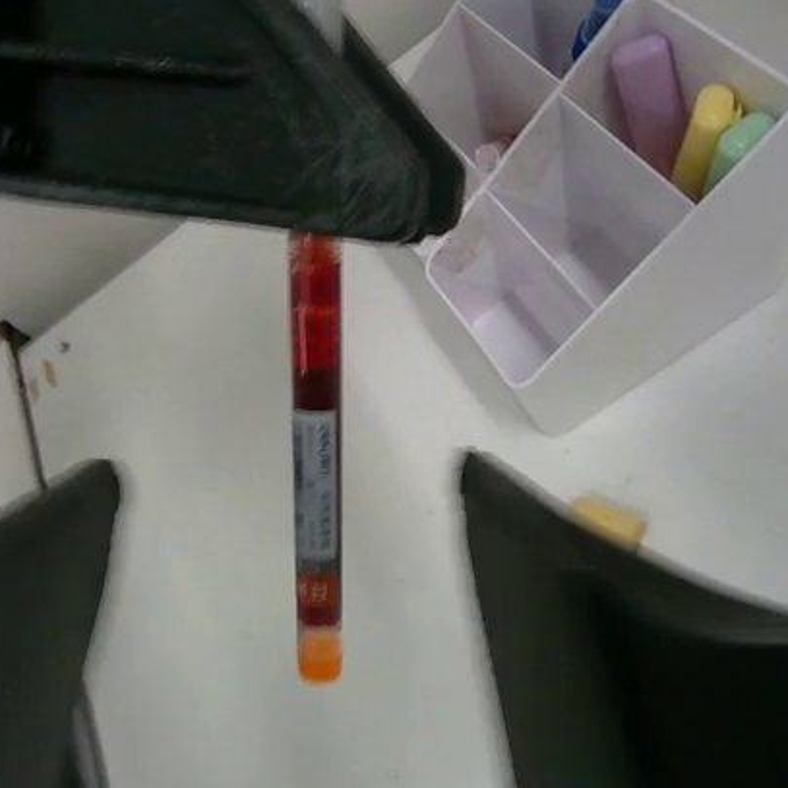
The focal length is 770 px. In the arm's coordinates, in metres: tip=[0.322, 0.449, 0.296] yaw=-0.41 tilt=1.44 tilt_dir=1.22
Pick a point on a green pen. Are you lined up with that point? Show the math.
Green pen: pixel (748, 132)
Going straight down, the gripper lands at: (293, 477)
Gap right in the picture ≈ 0.127 m
Gap up in the picture ≈ 0.171 m
Picture right, in the arm's axes = (cos(yaw), sin(yaw)) = (cos(-0.41), sin(-0.41)) = (0.917, -0.399)
Picture up, in the arm's axes = (-sin(yaw), cos(yaw)) = (0.399, 0.917)
Move = gap right * picture right + gap up * picture up = 0.127 * (0.917, -0.399) + 0.171 * (0.399, 0.917) = (0.185, 0.106) m
Goal = tip + move = (0.322, 0.449) + (0.185, 0.106) = (0.507, 0.555) m
Length of the move = sqrt(0.185^2 + 0.106^2) = 0.213 m
Lined up (within 0.02 m)? 0.213 >= 0.02, so no
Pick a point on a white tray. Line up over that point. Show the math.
White tray: pixel (636, 287)
Going straight down, the gripper lands at: (293, 477)
Gap right in the picture ≈ 0.074 m
Gap up in the picture ≈ 0.136 m
Picture right, in the arm's axes = (cos(yaw), sin(yaw)) = (cos(-0.41), sin(-0.41)) = (0.917, -0.399)
Picture up, in the arm's axes = (-sin(yaw), cos(yaw)) = (0.399, 0.917)
Move = gap right * picture right + gap up * picture up = 0.074 * (0.917, -0.399) + 0.136 * (0.399, 0.917) = (0.122, 0.095) m
Goal = tip + move = (0.322, 0.449) + (0.122, 0.095) = (0.444, 0.544) m
Length of the move = sqrt(0.122^2 + 0.095^2) = 0.155 m
Lined up before moving (within 0.02 m)? 0.155 >= 0.02, so no
